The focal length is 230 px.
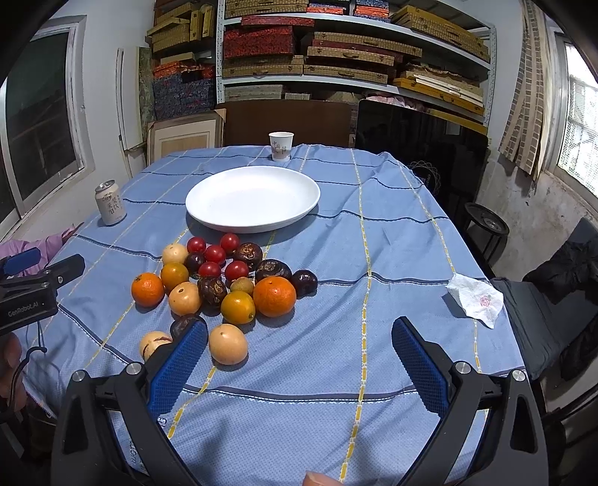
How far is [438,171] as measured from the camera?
129.9 centimetres

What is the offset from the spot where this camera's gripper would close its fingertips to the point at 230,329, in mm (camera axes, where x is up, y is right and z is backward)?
(-35, -68, -76)

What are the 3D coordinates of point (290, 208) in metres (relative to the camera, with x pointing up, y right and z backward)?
(0.087, -0.019, -0.426)

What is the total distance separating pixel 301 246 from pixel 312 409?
236mm

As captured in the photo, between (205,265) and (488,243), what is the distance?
1.66 meters

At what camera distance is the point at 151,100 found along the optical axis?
1227 mm

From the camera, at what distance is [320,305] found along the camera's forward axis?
0.891 feet

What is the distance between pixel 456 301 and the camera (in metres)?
0.26

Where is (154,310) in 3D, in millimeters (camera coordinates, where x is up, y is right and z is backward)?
(-71, -186, -246)

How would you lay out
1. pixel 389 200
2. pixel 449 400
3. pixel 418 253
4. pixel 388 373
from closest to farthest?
pixel 449 400 → pixel 388 373 → pixel 418 253 → pixel 389 200

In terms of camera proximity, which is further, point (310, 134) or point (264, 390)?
point (310, 134)

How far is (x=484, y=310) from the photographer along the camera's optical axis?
0.773 feet

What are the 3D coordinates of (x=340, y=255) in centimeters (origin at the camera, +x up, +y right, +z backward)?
(-0.1, 6.0, -34.0)

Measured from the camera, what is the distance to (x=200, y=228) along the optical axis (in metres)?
0.38

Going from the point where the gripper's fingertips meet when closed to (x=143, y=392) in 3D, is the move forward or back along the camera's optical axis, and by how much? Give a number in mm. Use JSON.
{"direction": "back", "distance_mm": 75}

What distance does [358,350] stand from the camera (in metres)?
0.22

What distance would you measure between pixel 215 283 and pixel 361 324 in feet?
0.58

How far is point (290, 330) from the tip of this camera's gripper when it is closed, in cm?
12.6

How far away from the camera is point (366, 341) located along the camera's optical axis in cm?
23.2

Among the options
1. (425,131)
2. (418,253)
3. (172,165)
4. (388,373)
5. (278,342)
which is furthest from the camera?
(425,131)

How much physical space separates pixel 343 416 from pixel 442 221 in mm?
403

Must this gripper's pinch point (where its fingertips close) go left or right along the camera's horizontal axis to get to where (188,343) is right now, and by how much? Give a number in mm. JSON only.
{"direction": "left", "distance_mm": 51}

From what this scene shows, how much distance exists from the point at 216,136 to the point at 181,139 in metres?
0.28

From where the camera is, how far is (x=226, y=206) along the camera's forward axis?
43.0 centimetres

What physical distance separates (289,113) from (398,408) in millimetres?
1535

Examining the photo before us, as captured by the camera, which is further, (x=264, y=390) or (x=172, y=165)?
(x=172, y=165)

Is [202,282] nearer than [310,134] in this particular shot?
Yes
